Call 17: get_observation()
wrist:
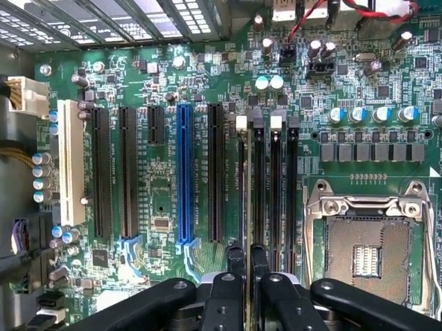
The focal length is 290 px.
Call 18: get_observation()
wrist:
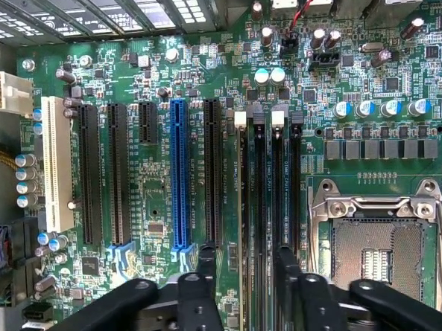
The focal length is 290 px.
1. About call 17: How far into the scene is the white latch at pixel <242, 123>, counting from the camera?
17.5 centimetres.
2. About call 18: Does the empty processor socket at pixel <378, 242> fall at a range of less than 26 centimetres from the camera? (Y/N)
Y.
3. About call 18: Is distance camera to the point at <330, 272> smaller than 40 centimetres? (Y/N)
Y.
